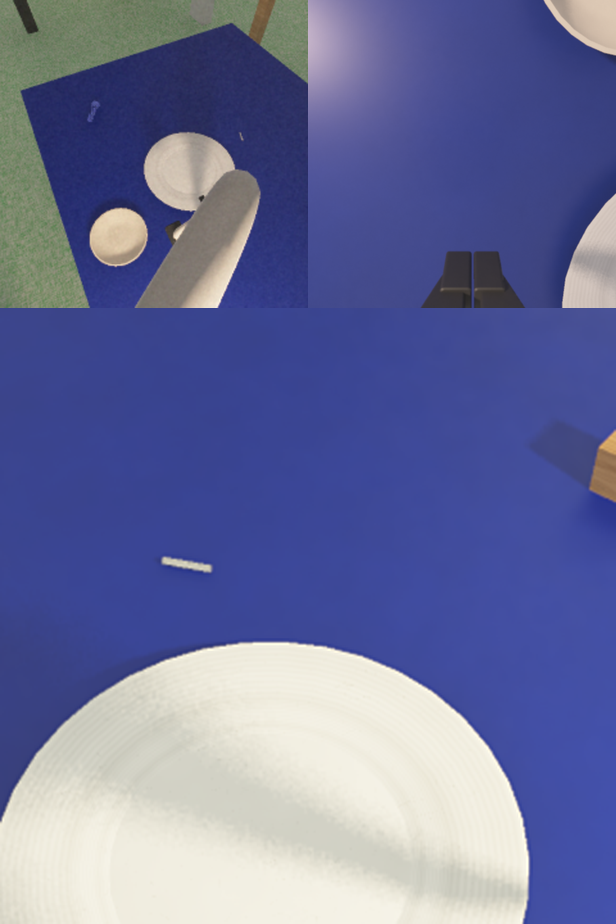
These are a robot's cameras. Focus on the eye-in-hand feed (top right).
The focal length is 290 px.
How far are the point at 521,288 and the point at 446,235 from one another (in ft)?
0.248

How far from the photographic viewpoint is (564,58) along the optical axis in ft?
0.637

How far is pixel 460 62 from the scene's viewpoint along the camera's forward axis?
0.195m

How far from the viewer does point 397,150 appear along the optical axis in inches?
8.13

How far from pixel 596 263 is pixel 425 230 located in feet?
0.429

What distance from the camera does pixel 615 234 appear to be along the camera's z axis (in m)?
0.207

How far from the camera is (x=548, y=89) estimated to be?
198 mm

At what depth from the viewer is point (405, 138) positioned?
0.205 m

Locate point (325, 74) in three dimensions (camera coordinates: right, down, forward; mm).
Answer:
(-91, -54, 196)

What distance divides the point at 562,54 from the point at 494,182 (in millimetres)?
102

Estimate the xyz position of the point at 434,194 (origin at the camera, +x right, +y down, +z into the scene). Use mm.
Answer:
(-20, 30, 213)

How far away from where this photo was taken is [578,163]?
0.685ft

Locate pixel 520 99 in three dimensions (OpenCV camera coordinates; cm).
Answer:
(4.2, -3.8, 20.0)

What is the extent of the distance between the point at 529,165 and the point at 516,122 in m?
0.034

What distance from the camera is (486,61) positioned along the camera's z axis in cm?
19.5

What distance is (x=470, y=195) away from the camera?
0.213 metres
